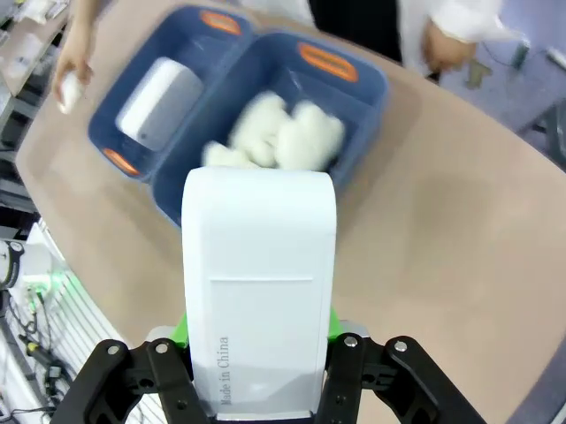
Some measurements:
the spot at (399, 98) observed depth - 409 millimetres
3D dist the spot at (102, 196) to the spot at (34, 198) - 280 millimetres
additional distance the spot at (102, 196) beyond the spot at (445, 170) - 168 millimetres
distance camera to the spot at (241, 150) - 400 millimetres
camera depth of the spot at (34, 198) - 618 millimetres
the spot at (403, 94) range from camera - 408 millimetres
true distance the spot at (403, 94) to the spot at (445, 170) - 123 millimetres
